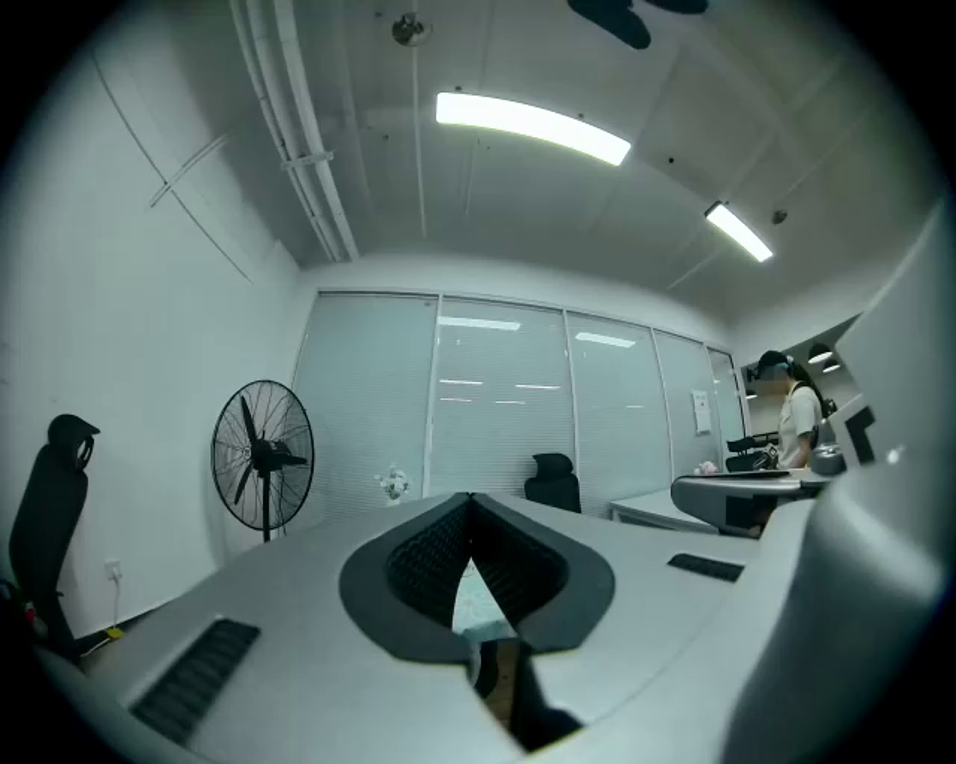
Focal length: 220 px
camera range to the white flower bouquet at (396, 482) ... 838 mm.
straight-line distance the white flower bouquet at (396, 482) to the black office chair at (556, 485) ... 1071 mm.
